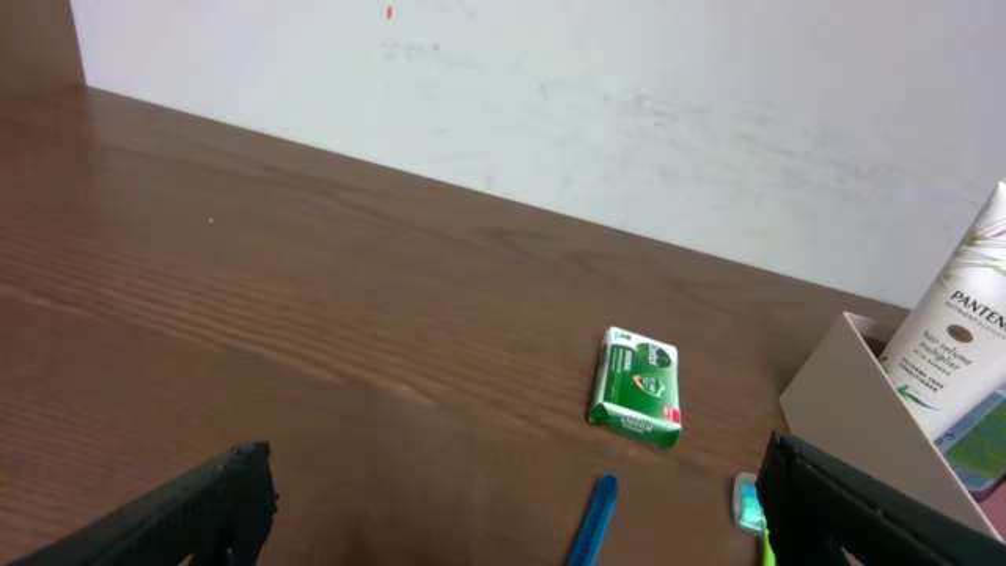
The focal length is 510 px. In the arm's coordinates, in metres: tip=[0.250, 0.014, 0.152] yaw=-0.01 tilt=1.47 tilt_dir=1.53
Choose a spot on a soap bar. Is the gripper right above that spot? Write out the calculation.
Soap bar: pixel (634, 406)
Where the gripper would land: below the picture
Offset right in the picture ~ 0.122 m
Offset up in the picture ~ 0.174 m
Picture right, in the arm's axes = (cos(yaw), sin(yaw)) = (cos(-0.01), sin(-0.01)) = (1.000, -0.010)
Picture up, in the arm's axes = (-sin(yaw), cos(yaw)) = (0.010, 1.000)
Move = offset right * picture right + offset up * picture up = 0.122 * (1.000, -0.010) + 0.174 * (0.010, 1.000) = (0.124, 0.173) m
Target = tip + move = (0.250, 0.014) + (0.124, 0.173) = (0.374, 0.187) m
Distance to move = sqrt(0.124**2 + 0.173**2) = 0.213 m
Lined up (within 0.02 m)? 0.213 >= 0.02, so no
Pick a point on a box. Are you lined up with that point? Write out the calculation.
Box: pixel (846, 414)
Where the gripper would land: below the picture
Offset right in the picture ~ 0.254 m
Offset up in the picture ~ 0.170 m
Picture right, in the arm's axes = (cos(yaw), sin(yaw)) = (cos(-0.01), sin(-0.01)) = (1.000, -0.010)
Picture up, in the arm's axes = (-sin(yaw), cos(yaw)) = (0.010, 1.000)
Move = offset right * picture right + offset up * picture up = 0.254 * (1.000, -0.010) + 0.170 * (0.010, 1.000) = (0.256, 0.167) m
Target = tip + move = (0.250, 0.014) + (0.256, 0.167) = (0.506, 0.181) m
Distance to move = sqrt(0.256**2 + 0.167**2) = 0.306 m
Lined up (within 0.02 m)? 0.306 >= 0.02, so no
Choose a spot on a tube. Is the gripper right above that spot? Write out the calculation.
Tube: pixel (945, 352)
Where the gripper would land: below the picture
Offset right in the picture ~ 0.276 m
Offset up in the picture ~ 0.166 m
Picture right, in the arm's axes = (cos(yaw), sin(yaw)) = (cos(-0.01), sin(-0.01)) = (1.000, -0.010)
Picture up, in the arm's axes = (-sin(yaw), cos(yaw)) = (0.010, 1.000)
Move = offset right * picture right + offset up * picture up = 0.276 * (1.000, -0.010) + 0.166 * (0.010, 1.000) = (0.278, 0.163) m
Target = tip + move = (0.250, 0.014) + (0.278, 0.163) = (0.528, 0.177) m
Distance to move = sqrt(0.278**2 + 0.163**2) = 0.322 m
Lined up (within 0.02 m)? 0.322 >= 0.02, so no
